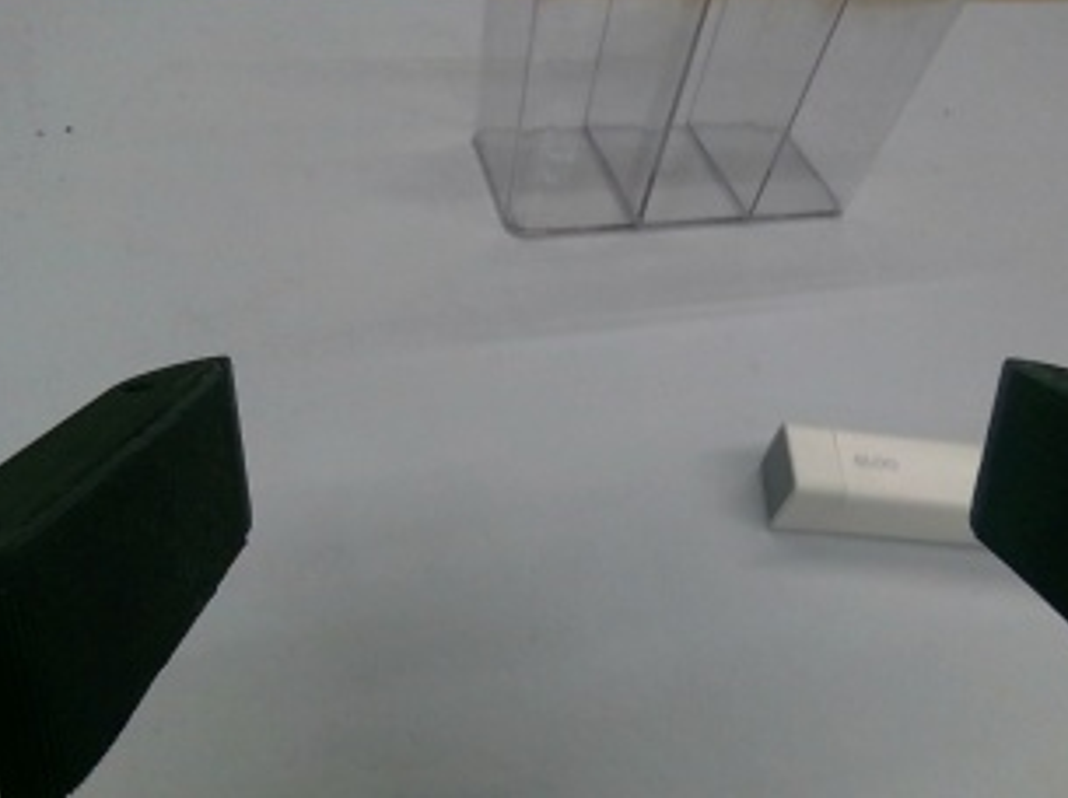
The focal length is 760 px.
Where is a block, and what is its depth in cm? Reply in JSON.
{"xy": [866, 481], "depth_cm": 17.3}
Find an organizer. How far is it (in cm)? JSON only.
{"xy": [695, 99], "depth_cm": 22.1}
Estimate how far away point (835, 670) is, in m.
0.165
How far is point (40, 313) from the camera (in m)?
0.193
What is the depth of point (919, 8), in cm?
22.3
